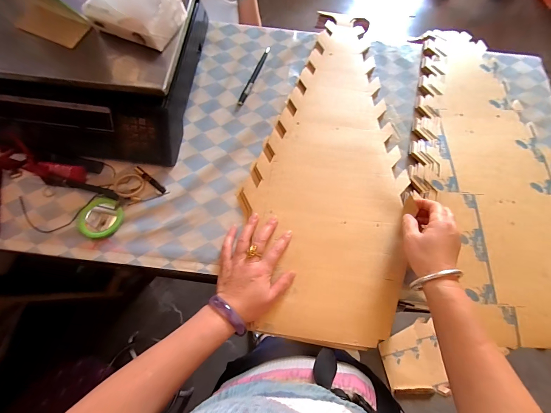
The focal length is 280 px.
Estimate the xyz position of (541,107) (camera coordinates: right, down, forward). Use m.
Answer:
(0.525, -0.196, 0.531)

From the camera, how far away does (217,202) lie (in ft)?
1.558

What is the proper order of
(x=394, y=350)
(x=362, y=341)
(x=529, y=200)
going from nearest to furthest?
(x=362, y=341) → (x=529, y=200) → (x=394, y=350)

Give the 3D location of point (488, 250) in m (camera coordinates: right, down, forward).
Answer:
(0.336, 0.069, 0.430)

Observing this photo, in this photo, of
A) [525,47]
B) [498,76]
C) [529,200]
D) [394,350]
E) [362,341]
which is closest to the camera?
[362,341]

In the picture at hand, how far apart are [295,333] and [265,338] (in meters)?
0.829

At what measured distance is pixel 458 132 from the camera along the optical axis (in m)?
0.496

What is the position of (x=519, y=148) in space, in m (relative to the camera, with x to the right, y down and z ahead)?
(0.437, -0.104, 0.485)

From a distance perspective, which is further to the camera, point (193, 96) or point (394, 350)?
point (394, 350)

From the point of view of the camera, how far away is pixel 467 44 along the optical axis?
1.866 ft

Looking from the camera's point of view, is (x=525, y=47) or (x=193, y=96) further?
(x=525, y=47)

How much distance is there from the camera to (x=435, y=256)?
0.345 m

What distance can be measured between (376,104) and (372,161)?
128mm

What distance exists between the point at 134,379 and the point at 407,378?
46.67 inches

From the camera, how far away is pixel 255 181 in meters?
0.476

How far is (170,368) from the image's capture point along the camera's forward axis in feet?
1.095

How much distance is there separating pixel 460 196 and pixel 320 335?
1.057 ft

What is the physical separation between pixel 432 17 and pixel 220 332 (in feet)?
8.339

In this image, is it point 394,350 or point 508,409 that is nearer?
point 508,409

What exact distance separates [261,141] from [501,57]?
548 mm

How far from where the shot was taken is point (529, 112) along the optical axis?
1.725ft

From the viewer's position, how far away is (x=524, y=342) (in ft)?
1.301

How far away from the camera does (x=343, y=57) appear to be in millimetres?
552
